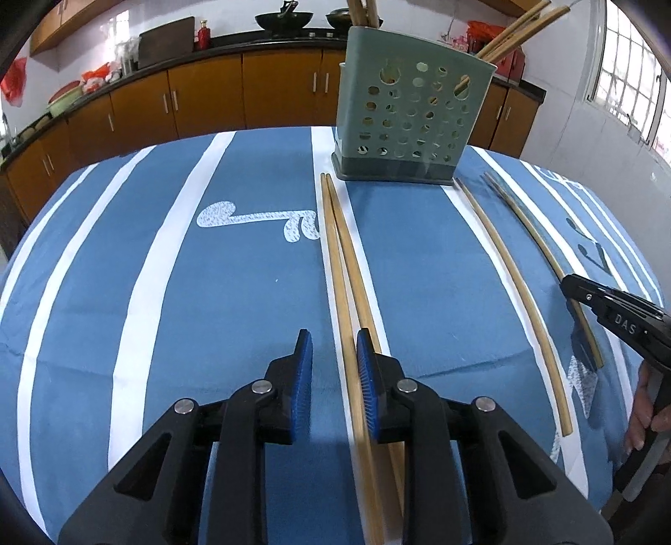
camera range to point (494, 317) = 149 mm
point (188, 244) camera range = 169 mm
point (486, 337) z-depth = 140 mm
